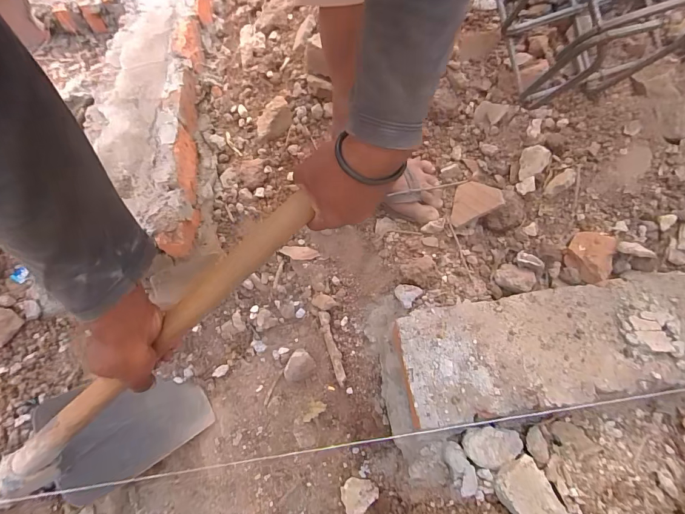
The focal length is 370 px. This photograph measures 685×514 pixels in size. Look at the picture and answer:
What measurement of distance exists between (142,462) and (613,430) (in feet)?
2.287

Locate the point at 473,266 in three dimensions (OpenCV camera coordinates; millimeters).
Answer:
(222, 16, 621)

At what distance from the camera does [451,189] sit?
2.151 feet

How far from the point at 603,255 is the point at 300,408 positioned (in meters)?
0.555

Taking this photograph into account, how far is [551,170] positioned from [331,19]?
417mm

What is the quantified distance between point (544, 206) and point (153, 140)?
698mm

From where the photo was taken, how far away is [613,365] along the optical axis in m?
0.474

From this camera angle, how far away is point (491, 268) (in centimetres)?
61.7

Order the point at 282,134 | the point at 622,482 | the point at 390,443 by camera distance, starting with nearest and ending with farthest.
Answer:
the point at 622,482 → the point at 390,443 → the point at 282,134

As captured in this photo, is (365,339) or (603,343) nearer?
(603,343)

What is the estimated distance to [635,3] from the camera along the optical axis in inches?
23.33

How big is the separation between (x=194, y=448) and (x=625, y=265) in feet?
2.473

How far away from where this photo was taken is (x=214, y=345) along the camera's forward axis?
2.301 feet

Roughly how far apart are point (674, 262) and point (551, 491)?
1.282ft

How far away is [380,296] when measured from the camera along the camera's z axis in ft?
2.165

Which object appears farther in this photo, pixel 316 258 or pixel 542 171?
pixel 316 258

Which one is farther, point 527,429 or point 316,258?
point 316,258

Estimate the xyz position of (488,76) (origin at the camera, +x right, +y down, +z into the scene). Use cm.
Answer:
(25.6, -31.7, 64.3)

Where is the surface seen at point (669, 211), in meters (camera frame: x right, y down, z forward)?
(0.506, -0.070, 0.567)

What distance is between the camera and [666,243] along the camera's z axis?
555 millimetres

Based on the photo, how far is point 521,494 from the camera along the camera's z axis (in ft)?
1.399

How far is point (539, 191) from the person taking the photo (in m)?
0.604

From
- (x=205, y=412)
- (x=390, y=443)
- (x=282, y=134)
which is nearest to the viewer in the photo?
(x=390, y=443)
